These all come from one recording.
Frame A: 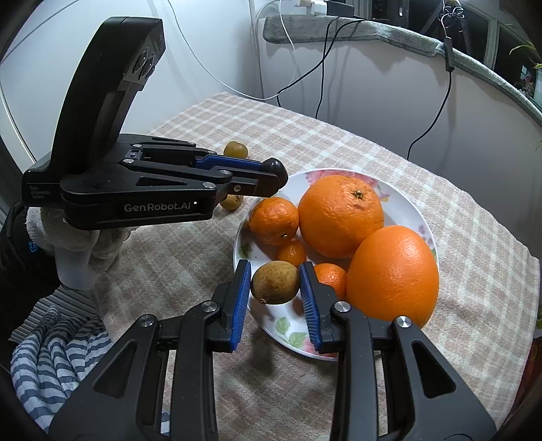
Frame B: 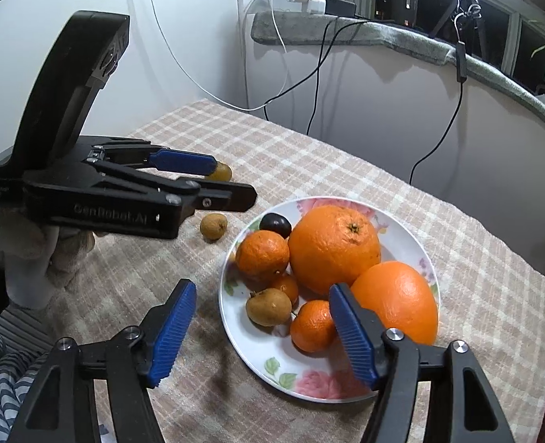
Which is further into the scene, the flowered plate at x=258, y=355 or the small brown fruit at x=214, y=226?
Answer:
the small brown fruit
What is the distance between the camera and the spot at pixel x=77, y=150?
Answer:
around 4.2 inches
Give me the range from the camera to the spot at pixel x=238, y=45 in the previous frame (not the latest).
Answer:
around 16.4 inches
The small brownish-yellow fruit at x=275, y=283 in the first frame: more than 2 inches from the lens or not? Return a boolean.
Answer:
true
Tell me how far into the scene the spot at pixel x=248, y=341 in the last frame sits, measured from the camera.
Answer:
around 5.8 inches
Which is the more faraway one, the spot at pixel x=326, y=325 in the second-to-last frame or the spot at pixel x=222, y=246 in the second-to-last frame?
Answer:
the spot at pixel x=222, y=246 in the second-to-last frame
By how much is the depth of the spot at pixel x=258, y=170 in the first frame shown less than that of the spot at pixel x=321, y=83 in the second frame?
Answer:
10.8 inches
